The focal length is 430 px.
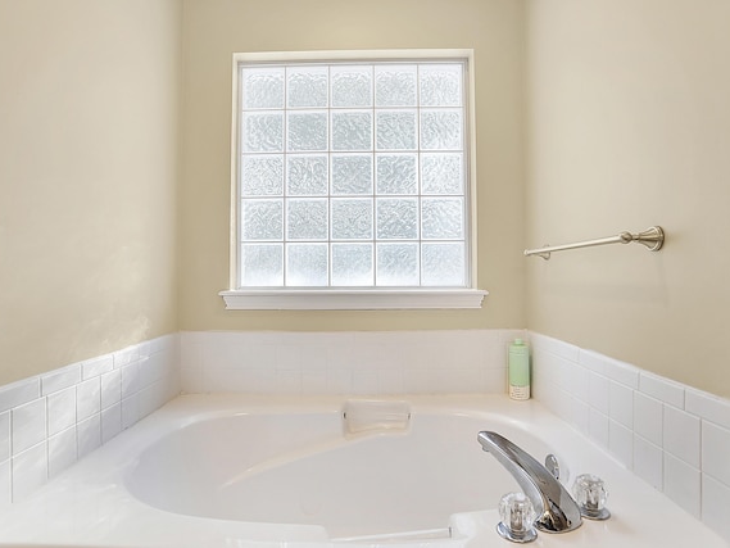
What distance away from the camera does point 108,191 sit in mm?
1306

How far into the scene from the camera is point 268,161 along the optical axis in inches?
75.9

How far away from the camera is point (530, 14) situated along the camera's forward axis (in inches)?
69.9

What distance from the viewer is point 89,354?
48.0 inches

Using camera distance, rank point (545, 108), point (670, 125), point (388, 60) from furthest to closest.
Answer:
point (388, 60) → point (545, 108) → point (670, 125)

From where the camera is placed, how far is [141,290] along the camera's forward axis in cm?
150

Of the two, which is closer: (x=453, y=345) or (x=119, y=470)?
(x=119, y=470)

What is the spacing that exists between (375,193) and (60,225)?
3.95ft

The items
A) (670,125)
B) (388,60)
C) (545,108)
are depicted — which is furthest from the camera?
(388,60)

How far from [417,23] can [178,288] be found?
4.99 ft

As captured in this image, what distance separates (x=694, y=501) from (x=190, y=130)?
202 cm

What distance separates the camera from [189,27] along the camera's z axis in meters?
1.83

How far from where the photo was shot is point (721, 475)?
83cm

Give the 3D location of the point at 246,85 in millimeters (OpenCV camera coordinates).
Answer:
(-536, -855, 1927)

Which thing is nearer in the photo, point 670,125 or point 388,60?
point 670,125

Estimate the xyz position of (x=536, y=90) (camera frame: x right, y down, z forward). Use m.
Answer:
(0.67, -0.72, 1.70)

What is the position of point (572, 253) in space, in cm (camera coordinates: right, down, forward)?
(68, -7, 142)

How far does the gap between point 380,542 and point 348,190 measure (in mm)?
1378

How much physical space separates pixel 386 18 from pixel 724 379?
5.71 ft

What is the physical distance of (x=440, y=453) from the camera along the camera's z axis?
5.20ft

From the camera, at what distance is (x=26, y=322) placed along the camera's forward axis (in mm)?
990

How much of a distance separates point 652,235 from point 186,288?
1646mm
